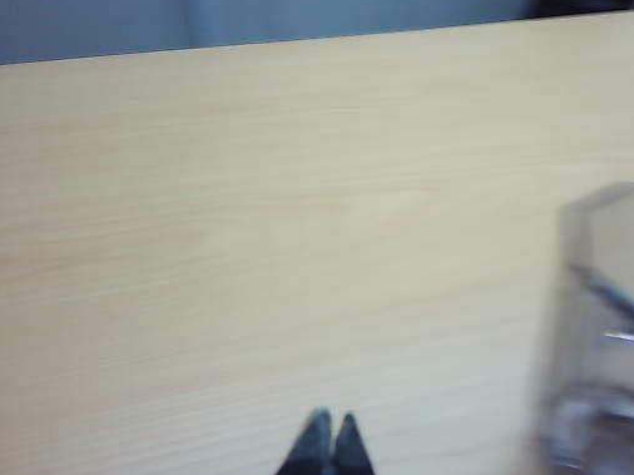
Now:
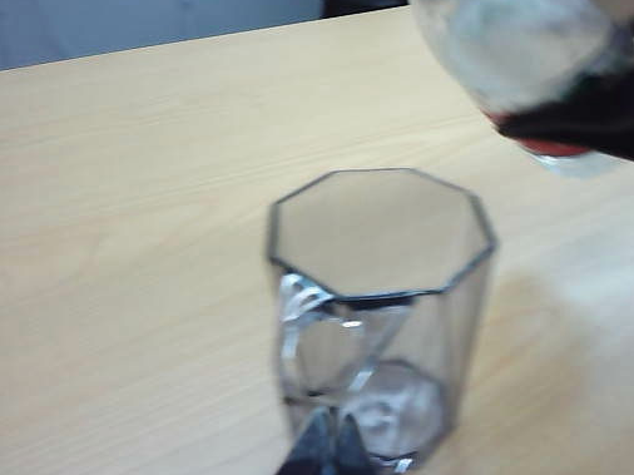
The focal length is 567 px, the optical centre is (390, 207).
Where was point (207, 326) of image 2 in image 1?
[436, 313]
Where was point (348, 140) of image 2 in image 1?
[575, 148]
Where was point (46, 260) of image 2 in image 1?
[293, 221]
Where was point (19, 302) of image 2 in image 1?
[271, 255]
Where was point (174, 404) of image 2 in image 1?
[408, 382]
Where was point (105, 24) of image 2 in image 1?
[320, 9]
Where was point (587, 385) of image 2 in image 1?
out of view
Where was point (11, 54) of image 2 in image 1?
[239, 29]
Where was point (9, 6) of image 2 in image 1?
out of view
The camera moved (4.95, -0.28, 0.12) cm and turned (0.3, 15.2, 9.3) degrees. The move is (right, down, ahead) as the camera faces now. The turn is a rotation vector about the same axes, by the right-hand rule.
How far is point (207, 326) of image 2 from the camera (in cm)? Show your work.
Match in image 1: (436, 313)
Lens distortion: small
With the camera's turn undone = (436, 313) rotated by (-0.3, -15.2, -9.3) degrees = (302, 321)
Disparity in x = 302 - 207 = 95 px
Pixels from centre = 302 - 390 = -88 px
Depth = (focal length * move right - pixels from centre * move ahead) / disparity = (567 * 4.95 - (-88) * 0.12) / 95 = (2806.65 - (-10.56)) / 95 = 2817.21 / 95 = 29.7 cm
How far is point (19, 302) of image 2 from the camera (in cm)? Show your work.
Match in image 1: (271, 255)
Lens distortion: small
With the camera's turn undone = (271, 255) rotated by (-0.3, -15.2, -9.3) degrees = (112, 296)
Disparity in x = 112 - 19 = 93 px
Pixels from centre = 112 - 390 = -278 px
Depth = (focal length * move right - pixels from centre * move ahead) / disparity = (567 * 4.95 - (-278) * 0.12) / 93 = (2806.65 - (-33.36)) / 93 = 2840.01 / 93 = 30.5 cm
